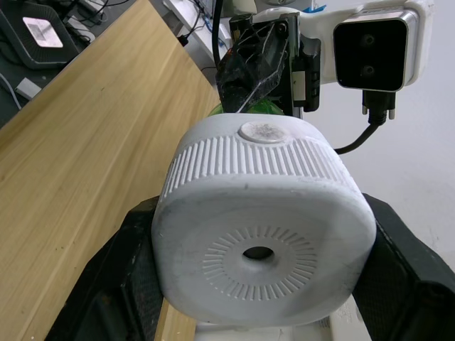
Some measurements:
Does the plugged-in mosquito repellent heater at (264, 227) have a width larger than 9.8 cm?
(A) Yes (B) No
B
